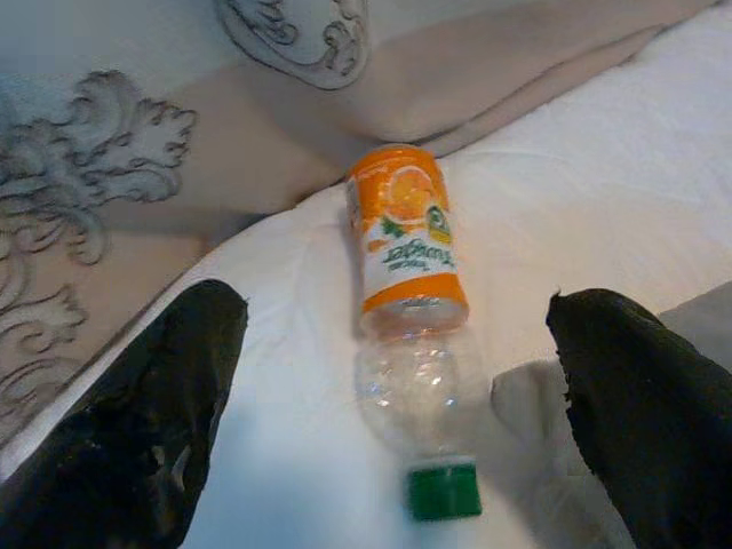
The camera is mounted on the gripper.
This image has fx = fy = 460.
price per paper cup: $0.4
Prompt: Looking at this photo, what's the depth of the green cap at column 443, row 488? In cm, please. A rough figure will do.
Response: Looks like 21 cm.

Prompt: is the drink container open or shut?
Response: it's shut, with its cap on.

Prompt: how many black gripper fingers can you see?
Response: two

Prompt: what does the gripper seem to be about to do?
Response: pick up the bottle

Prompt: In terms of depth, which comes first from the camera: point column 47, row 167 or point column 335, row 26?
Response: Point column 47, row 167, by the look of it.

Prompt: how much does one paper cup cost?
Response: $0.4

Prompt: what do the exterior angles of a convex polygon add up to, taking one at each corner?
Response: they add up to 360 degrees.

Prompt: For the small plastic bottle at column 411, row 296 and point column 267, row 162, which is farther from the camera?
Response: I think point column 267, row 162.

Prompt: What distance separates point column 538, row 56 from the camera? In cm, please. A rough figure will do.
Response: About 38 cm.

